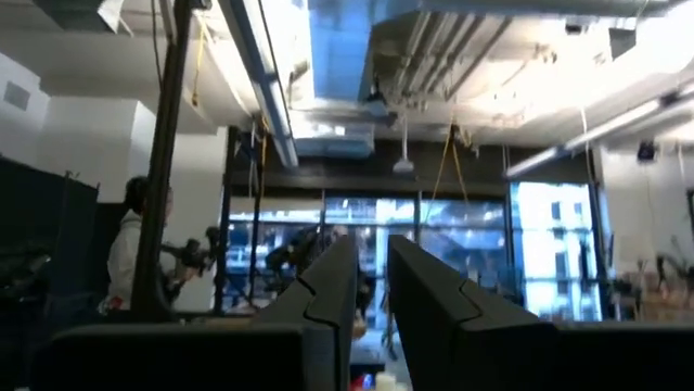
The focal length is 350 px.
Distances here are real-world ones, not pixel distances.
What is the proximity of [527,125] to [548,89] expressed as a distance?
2.423 ft

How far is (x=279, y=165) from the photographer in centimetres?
466.7

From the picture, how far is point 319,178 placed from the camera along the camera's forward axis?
4.682 meters

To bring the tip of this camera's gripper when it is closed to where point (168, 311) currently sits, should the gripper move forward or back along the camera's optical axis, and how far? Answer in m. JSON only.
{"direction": "forward", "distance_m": 0.613}

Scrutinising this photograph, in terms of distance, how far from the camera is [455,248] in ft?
15.199

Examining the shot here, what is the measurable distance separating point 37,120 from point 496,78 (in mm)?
4524

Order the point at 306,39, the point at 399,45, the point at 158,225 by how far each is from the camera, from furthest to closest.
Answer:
the point at 399,45
the point at 306,39
the point at 158,225

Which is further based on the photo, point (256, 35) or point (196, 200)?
point (196, 200)

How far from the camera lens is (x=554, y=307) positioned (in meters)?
4.512

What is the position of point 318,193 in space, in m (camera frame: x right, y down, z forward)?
(-0.354, 0.015, 4.661)

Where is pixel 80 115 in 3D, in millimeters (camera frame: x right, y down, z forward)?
(-2688, -781, 3554)

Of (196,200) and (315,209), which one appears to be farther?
(315,209)

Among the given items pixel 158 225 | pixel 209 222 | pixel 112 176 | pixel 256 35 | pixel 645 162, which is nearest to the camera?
pixel 158 225

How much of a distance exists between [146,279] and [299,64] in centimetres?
289.7

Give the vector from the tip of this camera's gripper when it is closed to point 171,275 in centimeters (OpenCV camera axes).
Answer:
(-91.1, 41.0, 171.6)

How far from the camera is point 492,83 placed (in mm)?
3532

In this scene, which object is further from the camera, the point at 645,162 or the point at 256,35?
the point at 645,162

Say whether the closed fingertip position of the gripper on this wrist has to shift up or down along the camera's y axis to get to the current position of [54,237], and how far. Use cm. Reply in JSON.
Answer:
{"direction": "down", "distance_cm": 32.1}

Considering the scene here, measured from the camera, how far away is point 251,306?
1.889 meters

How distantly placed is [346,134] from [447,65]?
142.5 centimetres

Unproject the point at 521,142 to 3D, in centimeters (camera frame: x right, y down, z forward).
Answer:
(235.8, -66.7, 471.5)

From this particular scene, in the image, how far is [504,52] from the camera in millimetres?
3122

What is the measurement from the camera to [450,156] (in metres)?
4.863

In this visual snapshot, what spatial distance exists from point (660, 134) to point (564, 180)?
115.7cm

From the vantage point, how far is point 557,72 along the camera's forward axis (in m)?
3.322

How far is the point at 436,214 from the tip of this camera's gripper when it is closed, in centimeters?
475.9

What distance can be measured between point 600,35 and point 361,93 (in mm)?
2071
